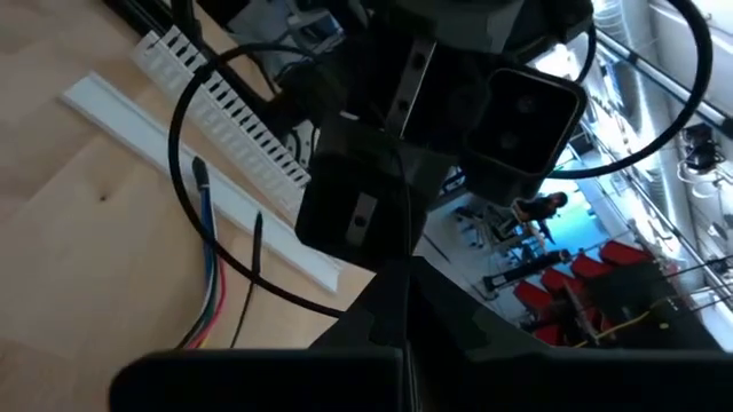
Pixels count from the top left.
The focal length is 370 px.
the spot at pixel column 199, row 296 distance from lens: 370 millimeters.
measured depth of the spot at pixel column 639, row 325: 2470 millimeters.
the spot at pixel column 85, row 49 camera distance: 385 millimeters.
